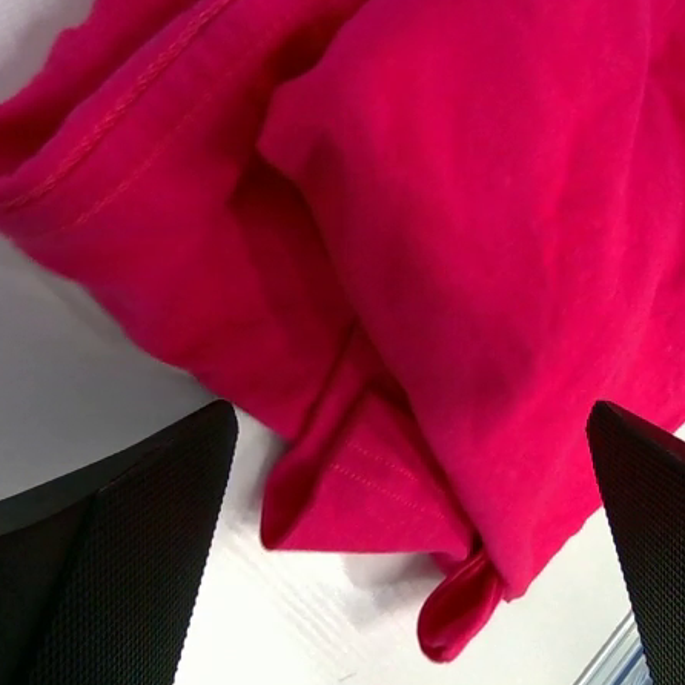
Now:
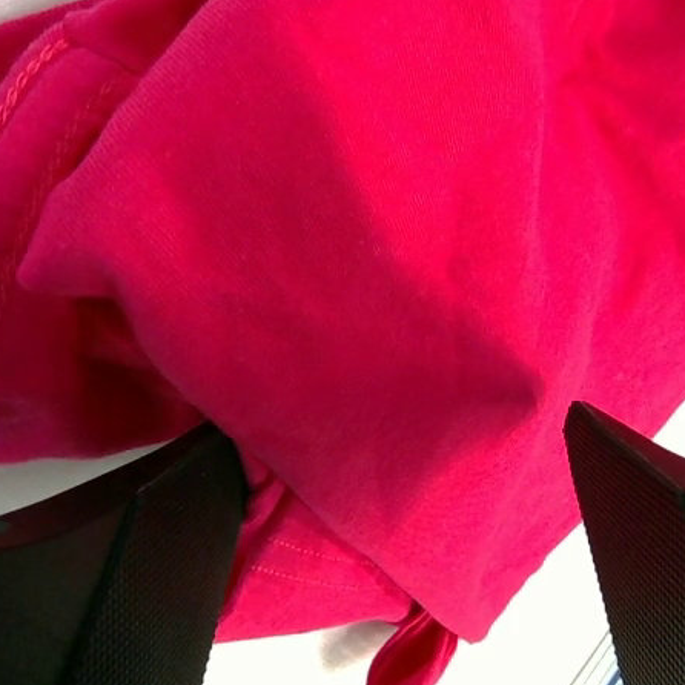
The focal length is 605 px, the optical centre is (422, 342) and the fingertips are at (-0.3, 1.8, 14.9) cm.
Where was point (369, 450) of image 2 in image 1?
[474, 362]
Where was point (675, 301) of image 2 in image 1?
out of view
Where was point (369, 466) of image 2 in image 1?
[472, 378]
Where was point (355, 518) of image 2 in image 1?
[451, 430]
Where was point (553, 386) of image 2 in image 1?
[620, 340]
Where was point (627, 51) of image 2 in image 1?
out of view
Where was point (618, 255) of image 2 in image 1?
[682, 229]
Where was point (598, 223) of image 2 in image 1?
[669, 195]
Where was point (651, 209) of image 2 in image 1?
out of view
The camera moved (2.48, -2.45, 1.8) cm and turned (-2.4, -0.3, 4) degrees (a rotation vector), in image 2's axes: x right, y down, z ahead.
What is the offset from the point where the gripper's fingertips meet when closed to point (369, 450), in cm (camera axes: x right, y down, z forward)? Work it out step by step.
In image 1: (474, 362)
Lens distortion: small
Without the rotation = (474, 362) rotated by (2.4, 0.3, -4) degrees = (478, 333)
Shift in y = 333 - 450 = -117 px
Pixels from centre = 333 - 342 = -9 px
Depth = (focal length × move down - pixels from centre × move ahead) / shift = (605 × (-2.45) - (-9) × 1.8) / (-117) = (-1482.25 - (-16.2)) / (-117) = -1466.05 / (-117) = 12.5 cm
Right of the camera = (x - centre x) × depth / focal length = (369 - 422) × 12.5 / 605 = -1.1 cm
Down from the camera = (y - centre y) × depth / focal length = (450 - 342) × 12.5 / 605 = 2.2 cm
Offset = (right, down, depth) - fingertips = (-1.1, 2.2, 12.5) - (-0.3, 1.8, 14.9) = (-0.8, 0.4, -2.4) cm
Between the fingers? maybe
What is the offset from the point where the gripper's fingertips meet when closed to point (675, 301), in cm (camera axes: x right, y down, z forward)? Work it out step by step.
In image 1: out of view, so can't triangulate
Depth by eye ≈ 18.9 cm
Right of the camera = (x - centre x) × depth / focal length = (675 - 422) × 18.9 / 605 = 7.9 cm
Down from the camera = (y - centre y) × depth / focal length = (301 - 342) × 18.9 / 605 = -1.3 cm
Offset = (right, down, depth) - fingertips = (7.9, -1.3, 18.9) - (-0.3, 1.8, 14.9) = (8.2, -3.1, 4.0) cm
Between the fingers? no
